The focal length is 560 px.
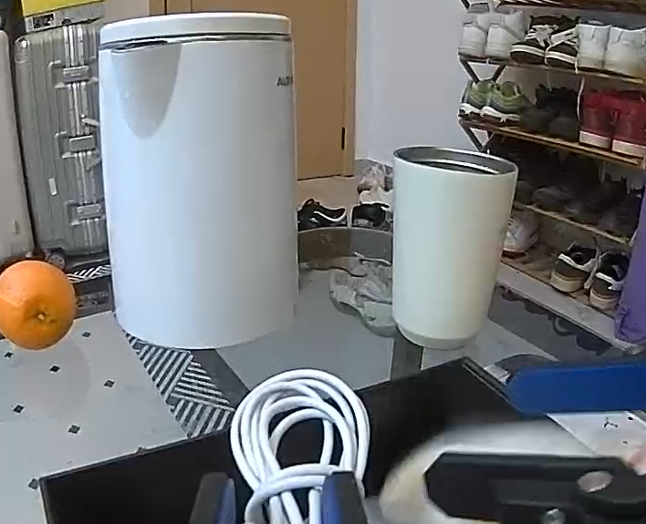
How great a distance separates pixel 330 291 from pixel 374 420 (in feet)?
0.85

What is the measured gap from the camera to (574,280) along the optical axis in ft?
5.01

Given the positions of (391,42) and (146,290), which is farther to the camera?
(391,42)

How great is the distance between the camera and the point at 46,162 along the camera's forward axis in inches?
58.61

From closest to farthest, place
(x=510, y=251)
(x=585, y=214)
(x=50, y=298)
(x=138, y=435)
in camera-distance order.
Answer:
(x=138, y=435)
(x=50, y=298)
(x=585, y=214)
(x=510, y=251)

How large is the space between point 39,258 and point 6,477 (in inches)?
59.46

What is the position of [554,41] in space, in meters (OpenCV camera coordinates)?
(0.643, -0.630, 1.386)

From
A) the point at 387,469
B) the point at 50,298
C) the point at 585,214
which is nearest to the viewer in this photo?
the point at 387,469

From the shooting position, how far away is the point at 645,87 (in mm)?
1238

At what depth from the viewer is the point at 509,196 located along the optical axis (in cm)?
34.8

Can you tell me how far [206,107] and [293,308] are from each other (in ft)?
0.56

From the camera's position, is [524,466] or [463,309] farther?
[463,309]

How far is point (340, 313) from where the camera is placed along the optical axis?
0.43m

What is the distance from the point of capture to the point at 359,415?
17.4 cm

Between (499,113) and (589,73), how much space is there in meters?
0.35

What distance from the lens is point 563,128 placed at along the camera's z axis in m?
1.47

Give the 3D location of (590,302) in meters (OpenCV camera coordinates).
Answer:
(0.768, 0.092, 1.477)

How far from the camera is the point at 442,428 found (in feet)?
0.77

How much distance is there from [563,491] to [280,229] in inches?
12.04

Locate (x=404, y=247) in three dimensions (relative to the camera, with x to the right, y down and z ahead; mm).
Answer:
(54, -10, 371)

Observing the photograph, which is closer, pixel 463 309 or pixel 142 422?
pixel 142 422

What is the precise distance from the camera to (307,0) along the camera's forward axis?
2.27 metres

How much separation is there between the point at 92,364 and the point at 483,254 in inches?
10.65
